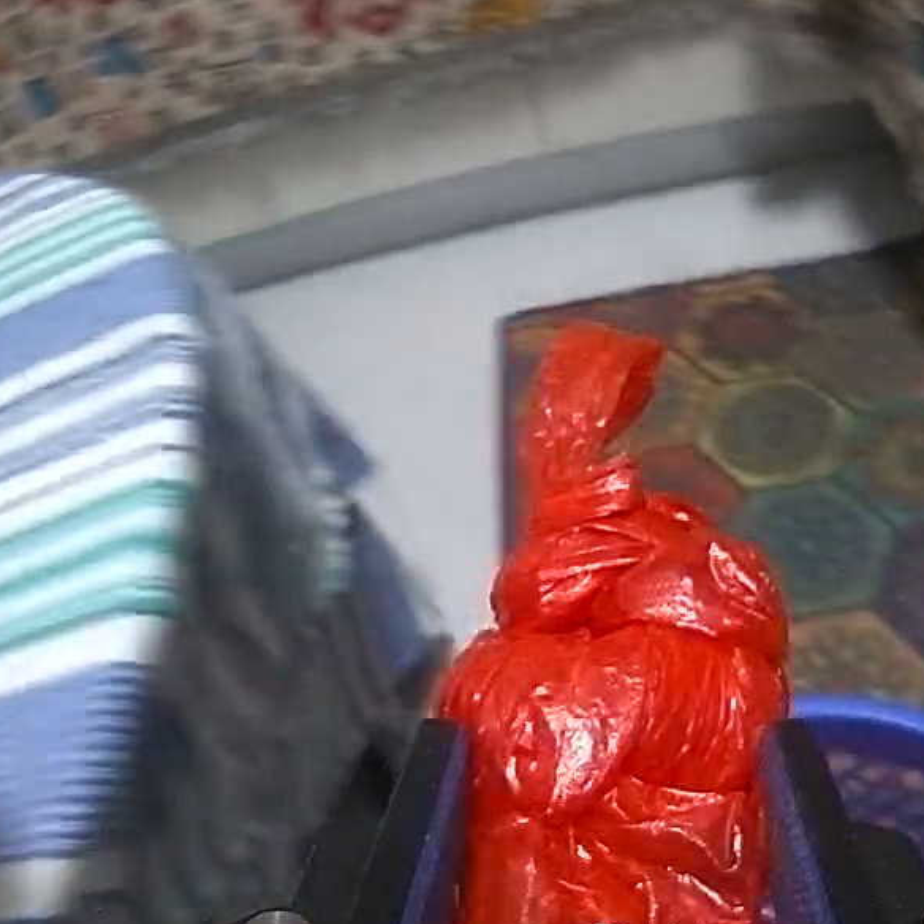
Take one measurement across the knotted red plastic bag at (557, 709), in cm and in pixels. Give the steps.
Actual span: about 4.2 cm
Edges: (439, 696), (764, 734)
Span in pixels = sqrt((764 - 439)^2 + (734 - 696)^2) = 327 px
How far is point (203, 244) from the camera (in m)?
1.033
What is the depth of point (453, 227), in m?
1.065
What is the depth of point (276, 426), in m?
0.500
